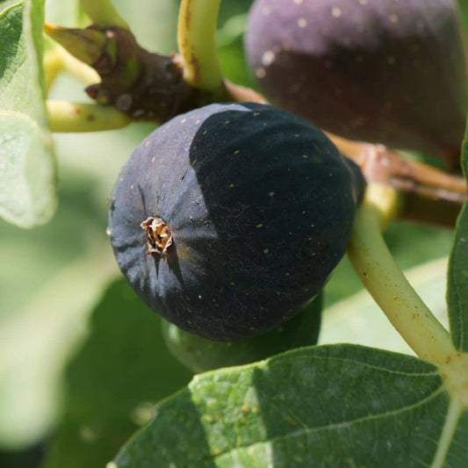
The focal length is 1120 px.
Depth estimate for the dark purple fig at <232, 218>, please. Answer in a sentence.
It's roughly 20.4 centimetres from the lens.
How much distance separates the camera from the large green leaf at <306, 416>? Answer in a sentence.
The large green leaf at <306, 416> sits about 20.2 centimetres away.
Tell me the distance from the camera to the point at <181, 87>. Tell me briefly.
Approximately 24.4 centimetres.
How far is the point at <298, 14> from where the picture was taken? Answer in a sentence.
It's 29.2 centimetres away.
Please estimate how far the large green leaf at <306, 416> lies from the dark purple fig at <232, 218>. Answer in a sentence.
It comes to 3.8 centimetres.
